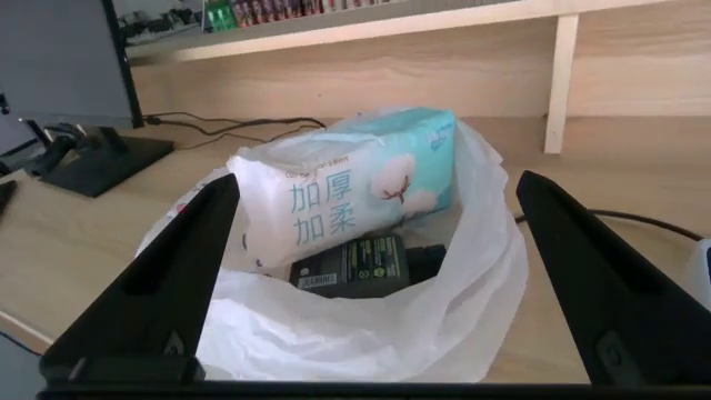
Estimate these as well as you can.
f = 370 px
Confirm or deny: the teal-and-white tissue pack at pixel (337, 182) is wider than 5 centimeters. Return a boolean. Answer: true
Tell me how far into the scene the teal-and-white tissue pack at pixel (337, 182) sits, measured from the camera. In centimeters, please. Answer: 28.1 centimeters
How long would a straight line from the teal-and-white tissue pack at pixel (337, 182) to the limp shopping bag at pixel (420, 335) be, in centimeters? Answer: 14.0 centimeters
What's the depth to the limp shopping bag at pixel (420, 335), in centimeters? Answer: 17.3 centimeters
